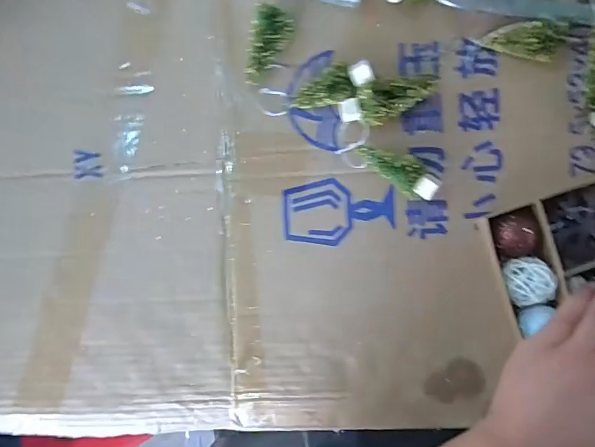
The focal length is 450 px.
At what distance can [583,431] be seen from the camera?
0.898ft

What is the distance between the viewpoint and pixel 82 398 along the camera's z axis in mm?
423

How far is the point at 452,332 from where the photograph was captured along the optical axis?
377 millimetres

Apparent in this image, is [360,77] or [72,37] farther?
[72,37]

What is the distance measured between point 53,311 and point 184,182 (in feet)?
0.567

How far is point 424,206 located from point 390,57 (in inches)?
5.22

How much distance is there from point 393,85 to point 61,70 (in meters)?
0.301

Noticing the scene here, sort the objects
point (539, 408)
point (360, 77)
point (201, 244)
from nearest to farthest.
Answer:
1. point (539, 408)
2. point (360, 77)
3. point (201, 244)

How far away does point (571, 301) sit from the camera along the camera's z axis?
0.314 meters

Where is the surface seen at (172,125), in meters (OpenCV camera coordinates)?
(-0.111, -0.086, 0.420)

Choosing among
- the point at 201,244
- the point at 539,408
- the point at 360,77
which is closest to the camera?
the point at 539,408

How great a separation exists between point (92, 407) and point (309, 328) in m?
0.217

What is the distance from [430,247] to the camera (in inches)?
14.99

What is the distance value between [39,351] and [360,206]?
0.326 meters

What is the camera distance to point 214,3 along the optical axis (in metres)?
0.414

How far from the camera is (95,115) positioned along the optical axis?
16.90 inches

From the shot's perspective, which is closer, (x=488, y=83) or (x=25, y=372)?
(x=488, y=83)

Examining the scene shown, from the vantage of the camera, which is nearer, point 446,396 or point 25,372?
point 446,396

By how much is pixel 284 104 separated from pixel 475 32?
174mm

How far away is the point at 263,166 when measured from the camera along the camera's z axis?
406 mm

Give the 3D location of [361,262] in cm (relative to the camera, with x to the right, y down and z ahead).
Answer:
(5.8, 3.5, 39.0)

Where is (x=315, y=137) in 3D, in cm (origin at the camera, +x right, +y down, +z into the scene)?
(1.7, -7.5, 39.7)

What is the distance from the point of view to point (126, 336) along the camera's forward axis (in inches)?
16.23
